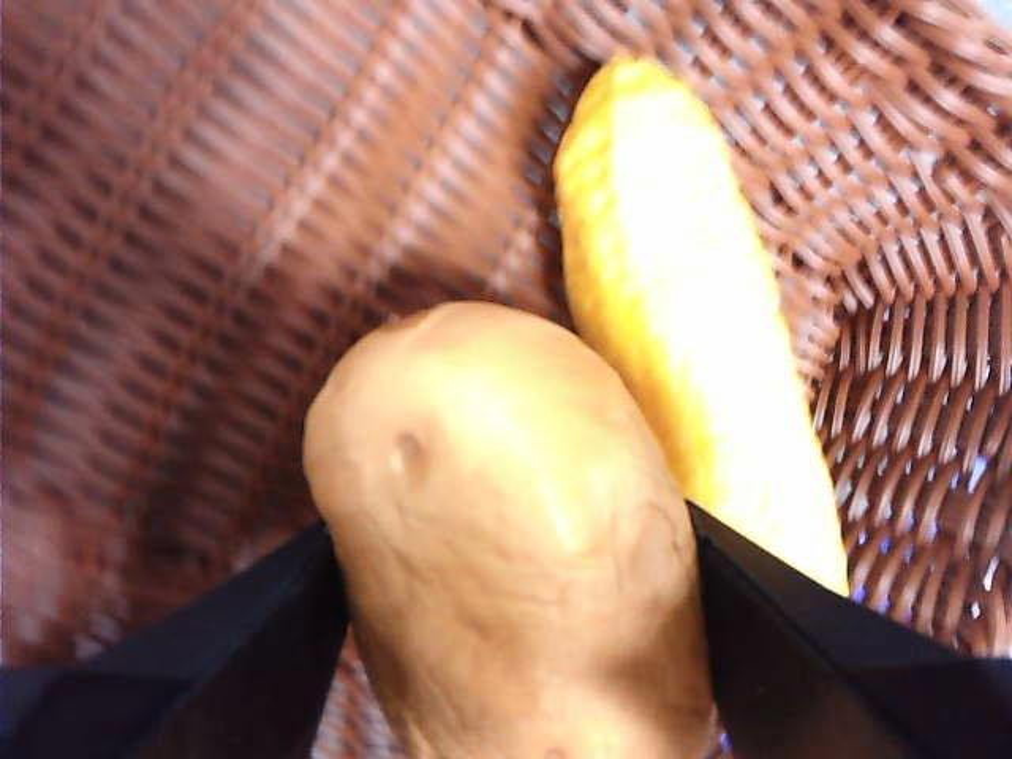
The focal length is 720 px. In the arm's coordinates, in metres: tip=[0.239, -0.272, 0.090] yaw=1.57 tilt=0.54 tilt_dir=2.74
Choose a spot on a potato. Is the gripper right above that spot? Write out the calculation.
Potato: at (514, 524)
Going straight down, the gripper lands at: (517, 525)
Offset right in the image: about -0.010 m
Offset up in the image: about 0.003 m
Image right, in the arm's axes = (cos(yaw), sin(yaw)) = (cos(1.57), sin(1.57)) = (0.001, 1.000)
Image up, in the arm's axes = (-sin(yaw), cos(yaw)) = (-1.000, 0.001)
Move = offset right * image right + offset up * image up = -0.010 * (0.001, 1.000) + 0.003 * (-1.000, 0.001) = (-0.003, -0.010) m
Goal = tip + move = (0.239, -0.272) + (-0.003, -0.010) = (0.236, -0.282) m
Distance to move = sqrt((-0.003)^2 + (-0.010)^2) = 0.010 m
Lined up (within 0.02 m)? 0.010 < 0.02, so yes
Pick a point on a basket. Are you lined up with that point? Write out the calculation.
Basket: at (207, 237)
Going straight down, the gripper lands at: (517, 525)
Offset right in the image: about -0.060 m
Offset up in the image: about 0.058 m
Image right, in the arm's axes = (cos(yaw), sin(yaw)) = (cos(1.57), sin(1.57)) = (0.001, 1.000)
Image up, in the arm's axes = (-sin(yaw), cos(yaw)) = (-1.000, 0.001)
Move = offset right * image right + offset up * image up = -0.060 * (0.001, 1.000) + 0.058 * (-1.000, 0.001) = (-0.058, -0.060) m
Goal = tip + move = (0.239, -0.272) + (-0.058, -0.060) = (0.181, -0.332) m
Distance to move = sqrt((-0.058)^2 + (-0.060)^2) = 0.083 m
Lined up (within 0.02 m)? 0.083 >= 0.02, so no
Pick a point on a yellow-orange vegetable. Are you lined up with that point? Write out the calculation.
Yellow-orange vegetable: at (696, 317)
Going straight down, the gripper lands at: (517, 525)
Offset right in the image: about 0.036 m
Offset up in the image: about 0.040 m
Image right, in the arm's axes = (cos(yaw), sin(yaw)) = (cos(1.57), sin(1.57)) = (0.001, 1.000)
Image up, in the arm's axes = (-sin(yaw), cos(yaw)) = (-1.000, 0.001)
Move = offset right * image right + offset up * image up = 0.036 * (0.001, 1.000) + 0.040 * (-1.000, 0.001) = (-0.040, 0.036) m
Goal = tip + move = (0.239, -0.272) + (-0.040, 0.036) = (0.199, -0.236) m
Distance to move = sqrt((-0.040)^2 + 0.036^2) = 0.054 m
Lined up (within 0.02 m)? 0.054 >= 0.02, so no
